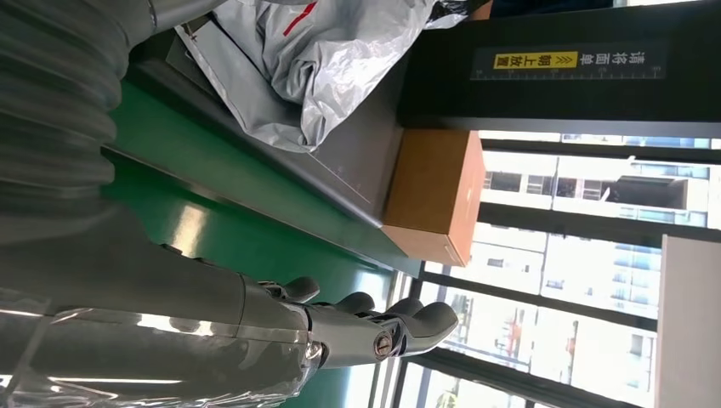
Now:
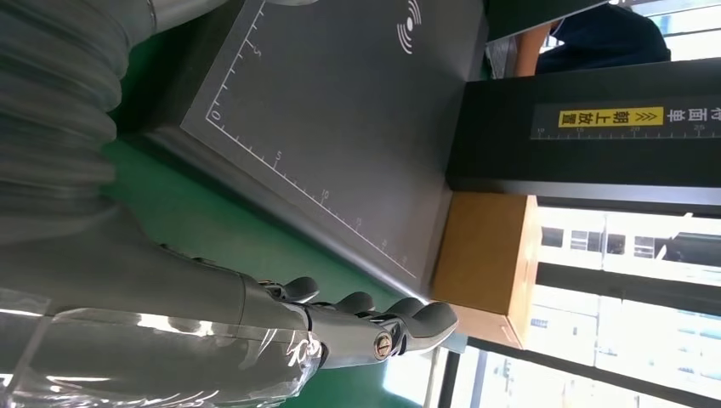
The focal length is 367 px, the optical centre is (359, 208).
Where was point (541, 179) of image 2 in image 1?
[477, 116]
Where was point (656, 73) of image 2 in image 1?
[575, 21]
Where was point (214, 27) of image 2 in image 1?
out of view
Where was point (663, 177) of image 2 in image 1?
[572, 112]
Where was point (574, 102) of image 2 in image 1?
[508, 46]
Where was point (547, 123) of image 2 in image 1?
[485, 65]
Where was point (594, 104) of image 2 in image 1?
[524, 48]
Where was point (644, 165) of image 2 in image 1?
[559, 102]
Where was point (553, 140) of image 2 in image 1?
[488, 81]
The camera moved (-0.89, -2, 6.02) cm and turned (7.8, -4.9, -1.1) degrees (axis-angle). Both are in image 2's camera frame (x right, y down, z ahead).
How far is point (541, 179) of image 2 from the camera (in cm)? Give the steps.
Same point in image 1: (477, 116)
Lens distortion: small
Without the rotation = (477, 116) rotated by (-7.8, 4.9, 1.1) degrees = (511, 168)
Disparity in x = 511 - 541 = -30 px
Pixels from centre = 511 - 359 = 152 px
Depth = (focal length · move right - pixels from centre · move ahead) / disparity = (367 · (-0.89) - 152 · 6.02) / (-30) = (-326.63 - 915.04) / (-30) = -1241.67 / (-30) = 41.4 cm
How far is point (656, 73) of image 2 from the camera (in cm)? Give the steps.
Same point in image 1: (575, 21)
Lens distortion: small
Without the rotation = (575, 21) rotated by (-7.8, 4.9, 1.1) degrees = (608, 76)
Disparity in x = 608 - 656 = -48 px
Pixels from centre = 608 - 359 = 249 px
Depth = (focal length · move right - pixels from centre · move ahead) / disparity = (367 · (-0.89) - 249 · 6.02) / (-48) = (-326.63 - 1498.98) / (-48) = -1825.61 / (-48) = 38.0 cm
